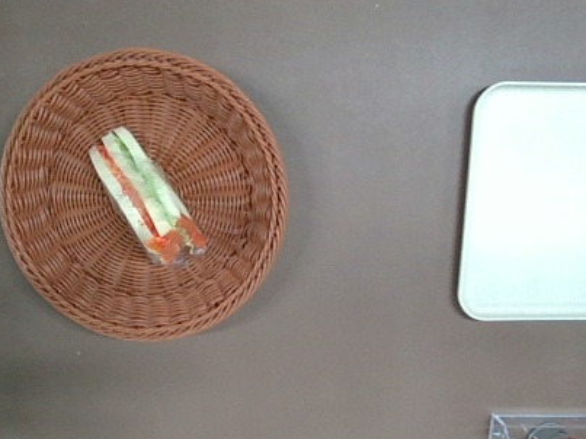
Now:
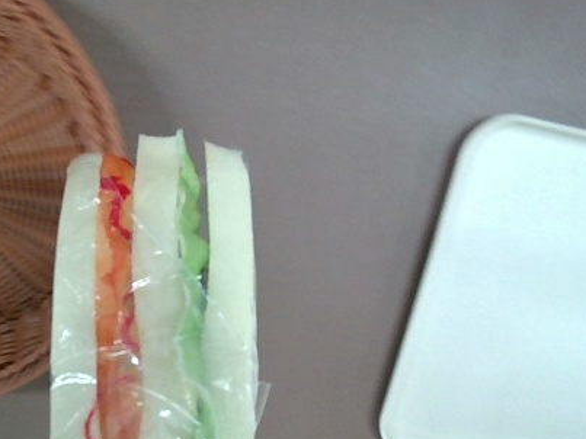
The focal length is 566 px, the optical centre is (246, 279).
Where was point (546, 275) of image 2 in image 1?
[543, 177]
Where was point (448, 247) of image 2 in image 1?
[478, 173]
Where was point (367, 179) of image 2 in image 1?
[418, 141]
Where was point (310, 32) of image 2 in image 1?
[366, 58]
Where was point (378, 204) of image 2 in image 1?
[428, 155]
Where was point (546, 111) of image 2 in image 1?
[519, 75]
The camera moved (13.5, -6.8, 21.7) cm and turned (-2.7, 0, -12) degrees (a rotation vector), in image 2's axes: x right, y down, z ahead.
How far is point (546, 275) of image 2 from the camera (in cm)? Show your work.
Same point in image 1: (543, 177)
Lens distortion: small
Corrected for the turn = (543, 177) rotated by (2.7, 0, 12) degrees = (563, 214)
Shift in y = 214 - 275 = -61 px
Pixels from centre = 214 - 279 = -65 px
Depth = (focal length * move down - pixels from centre * move ahead) / shift = (566 * (-6.8) - (-65) * 21.7) / (-61) = (-3848.8 - (-1410.5)) / (-61) = -2438.3 / (-61) = 40.0 cm
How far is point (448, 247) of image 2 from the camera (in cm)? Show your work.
Same point in image 1: (478, 173)
Lens distortion: small
Corrected for the turn = (478, 173) rotated by (2.7, 0, 12) degrees = (500, 197)
Shift in x = 500 - 448 = 52 px
Pixels from centre = 500 - 246 = 254 px
Depth = (focal length * move right - pixels from centre * move ahead) / shift = (566 * 13.5 - 254 * 21.7) / 52 = (7641 - 5511.8) / 52 = 2129.2 / 52 = 40.9 cm
